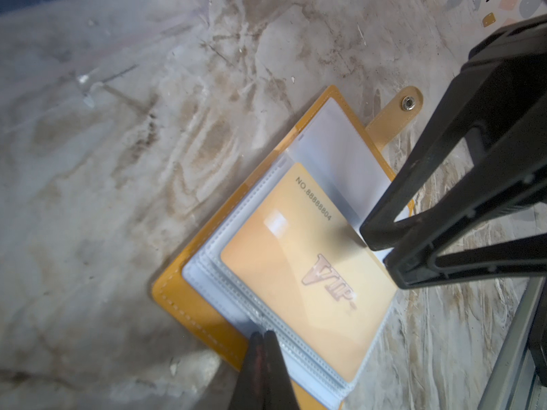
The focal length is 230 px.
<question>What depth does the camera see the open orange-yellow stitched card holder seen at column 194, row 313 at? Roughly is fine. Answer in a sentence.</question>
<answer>The camera depth at the open orange-yellow stitched card holder seen at column 194, row 313 is 84 millimetres.</answer>
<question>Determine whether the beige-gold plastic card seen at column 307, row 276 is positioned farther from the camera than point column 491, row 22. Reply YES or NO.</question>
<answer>NO.</answer>
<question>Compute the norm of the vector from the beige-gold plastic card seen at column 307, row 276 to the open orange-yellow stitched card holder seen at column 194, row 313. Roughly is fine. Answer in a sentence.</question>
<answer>The open orange-yellow stitched card holder seen at column 194, row 313 lies at a distance from the beige-gold plastic card seen at column 307, row 276 of about 49 millimetres.</answer>
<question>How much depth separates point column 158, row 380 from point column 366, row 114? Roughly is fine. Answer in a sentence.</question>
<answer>Along the depth axis, point column 366, row 114 lies beyond point column 158, row 380 by 112 millimetres.</answer>
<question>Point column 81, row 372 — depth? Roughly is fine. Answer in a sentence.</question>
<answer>The estimated depth of point column 81, row 372 from the camera is 66 millimetres.</answer>
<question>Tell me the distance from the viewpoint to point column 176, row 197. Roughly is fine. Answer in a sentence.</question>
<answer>The range from the camera to point column 176, row 197 is 94 millimetres.</answer>
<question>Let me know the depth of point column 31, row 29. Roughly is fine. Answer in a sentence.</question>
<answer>The camera is separated from point column 31, row 29 by 77 millimetres.</answer>
